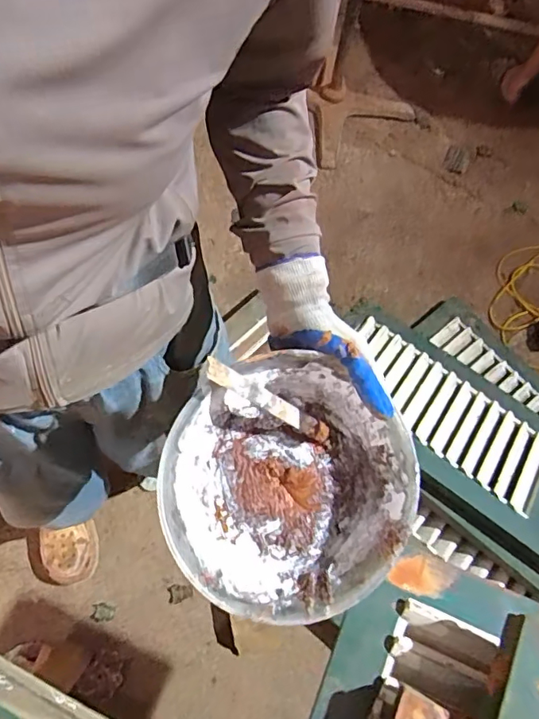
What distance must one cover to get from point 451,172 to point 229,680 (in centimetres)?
152.1

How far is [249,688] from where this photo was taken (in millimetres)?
1128

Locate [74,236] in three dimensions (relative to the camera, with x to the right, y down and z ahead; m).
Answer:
(-0.106, -0.067, 0.282)

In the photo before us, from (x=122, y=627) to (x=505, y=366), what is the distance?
1137mm

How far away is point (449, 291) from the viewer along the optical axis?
147.3 centimetres

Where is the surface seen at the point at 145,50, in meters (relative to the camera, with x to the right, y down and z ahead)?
(-0.051, -0.128, 0.215)

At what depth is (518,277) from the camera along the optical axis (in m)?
1.502

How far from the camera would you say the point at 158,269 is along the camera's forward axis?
1.476 ft

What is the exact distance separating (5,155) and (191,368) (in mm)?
387

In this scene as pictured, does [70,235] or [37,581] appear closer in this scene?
[70,235]

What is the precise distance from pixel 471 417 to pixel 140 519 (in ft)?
2.702

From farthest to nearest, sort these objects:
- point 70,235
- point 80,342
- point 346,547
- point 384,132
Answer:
point 384,132 > point 346,547 > point 80,342 > point 70,235

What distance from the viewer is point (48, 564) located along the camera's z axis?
1.129m

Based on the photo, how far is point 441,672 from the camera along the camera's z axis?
1.767ft

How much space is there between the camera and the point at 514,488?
1171mm

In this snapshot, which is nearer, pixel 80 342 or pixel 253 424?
pixel 80 342

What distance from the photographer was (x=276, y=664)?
1.143 metres

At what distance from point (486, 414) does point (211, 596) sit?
100.1 cm

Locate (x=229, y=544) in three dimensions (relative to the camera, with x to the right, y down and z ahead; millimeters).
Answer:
(-36, 164, 459)

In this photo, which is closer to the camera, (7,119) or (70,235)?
(7,119)

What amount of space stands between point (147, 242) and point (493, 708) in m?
0.508

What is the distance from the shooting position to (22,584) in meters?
1.170

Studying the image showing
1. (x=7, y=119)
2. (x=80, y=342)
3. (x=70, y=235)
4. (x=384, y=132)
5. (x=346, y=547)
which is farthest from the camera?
(x=384, y=132)
